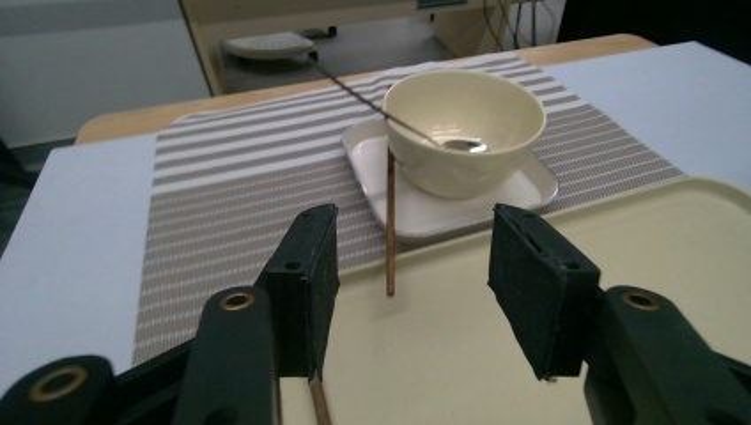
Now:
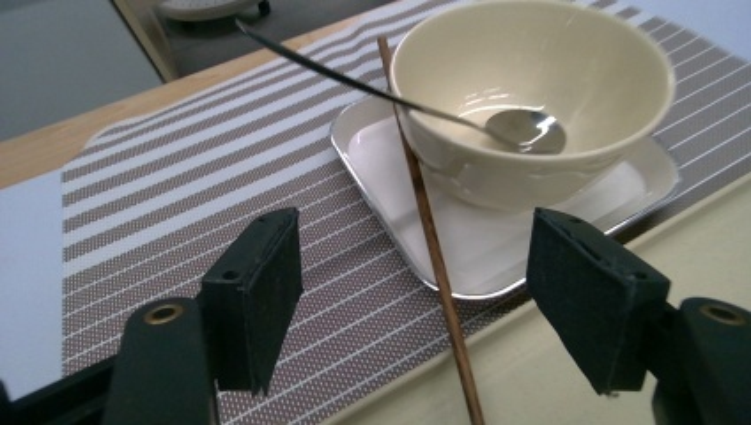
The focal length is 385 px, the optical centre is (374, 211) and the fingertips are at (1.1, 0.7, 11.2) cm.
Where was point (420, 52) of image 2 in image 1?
[407, 93]
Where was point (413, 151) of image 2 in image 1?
[390, 150]
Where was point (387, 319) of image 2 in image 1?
[352, 247]
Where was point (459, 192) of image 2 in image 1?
[418, 180]
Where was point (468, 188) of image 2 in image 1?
[425, 177]
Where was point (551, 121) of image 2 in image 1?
[483, 148]
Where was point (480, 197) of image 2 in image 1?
[432, 185]
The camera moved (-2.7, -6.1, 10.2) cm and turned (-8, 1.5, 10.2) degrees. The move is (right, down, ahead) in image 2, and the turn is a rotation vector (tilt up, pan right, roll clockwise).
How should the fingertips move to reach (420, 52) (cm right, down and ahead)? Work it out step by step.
Same point in image 1: (407, 93)
Lens distortion: small
Corrected for the turn = (407, 93) rotated by (8, -1.5, -10.2) degrees = (371, 28)
Parallax in x = 371 - 420 = -49 px
Pixels from centre = 371 - 374 = -3 px
Depth = (focal length * move right - pixels from centre * move ahead) / parallax = (385 * (-2.7) - (-3) * 10.2) / (-49) = (-1039.5 - (-30.6)) / (-49) = -1008.9 / (-49) = 20.6 cm
Right of the camera = (x - centre x) * depth / focal length = (420 - 374) * 20.6 / 385 = 2.5 cm
Down from the camera = (y - centre y) * depth / focal length = (52 - 211) * 20.6 / 385 = -8.5 cm
From the fingertips = (right, down, depth) - fingertips = (2.5, -8.5, 20.6) - (1.1, 0.7, 11.2) = (1.4, -9.2, 9.4) cm
Between the fingers? no
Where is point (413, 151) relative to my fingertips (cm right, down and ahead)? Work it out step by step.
Same point in image 1: (390, 150)
Lens distortion: small
Corrected for the turn = (390, 150) rotated by (8, -1.5, -10.2) degrees = (364, 93)
Parallax in y = 93 - 151 = -58 px
Pixels from centre = 93 - 211 = -118 px
Depth = (focal length * move down - pixels from centre * move ahead) / parallax = (385 * (-6.1) - (-118) * 10.2) / (-58) = (-2348.5 - (-1203.6)) / (-58) = -1144.9 / (-58) = 19.7 cm
Right of the camera = (x - centre x) * depth / focal length = (413 - 374) * 19.7 / 385 = 2.0 cm
Down from the camera = (y - centre y) * depth / focal length = (151 - 211) * 19.7 / 385 = -3.1 cm
From the fingertips = (right, down, depth) - fingertips = (2.0, -3.1, 19.7) - (1.1, 0.7, 11.2) = (0.9, -3.8, 8.5) cm
Between the fingers? no
